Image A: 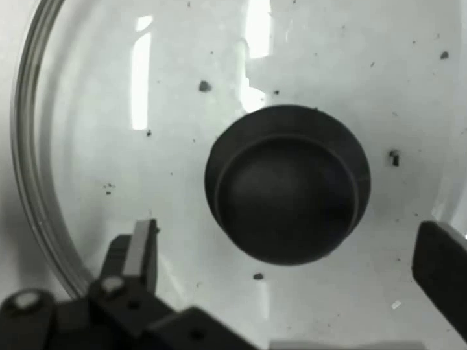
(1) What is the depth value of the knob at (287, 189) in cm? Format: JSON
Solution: {"estimate_cm": 16.1}
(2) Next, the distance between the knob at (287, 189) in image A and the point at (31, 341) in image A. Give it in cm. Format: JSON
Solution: {"estimate_cm": 9.5}
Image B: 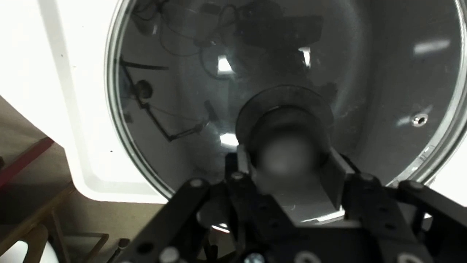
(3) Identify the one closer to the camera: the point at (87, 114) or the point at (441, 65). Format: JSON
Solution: {"estimate": "point at (441, 65)"}
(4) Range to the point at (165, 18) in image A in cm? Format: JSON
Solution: {"estimate_cm": 22.8}
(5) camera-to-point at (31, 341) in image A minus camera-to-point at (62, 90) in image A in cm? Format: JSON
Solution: {"estimate_cm": -14.8}
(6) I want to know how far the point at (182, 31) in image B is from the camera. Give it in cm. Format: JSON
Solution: {"estimate_cm": 28.7}
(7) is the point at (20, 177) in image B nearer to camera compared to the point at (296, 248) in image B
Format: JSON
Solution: {"estimate": false}
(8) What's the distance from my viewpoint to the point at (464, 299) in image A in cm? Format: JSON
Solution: {"estimate_cm": 13.8}
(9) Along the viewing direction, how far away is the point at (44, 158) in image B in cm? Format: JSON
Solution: {"estimate_cm": 131.2}
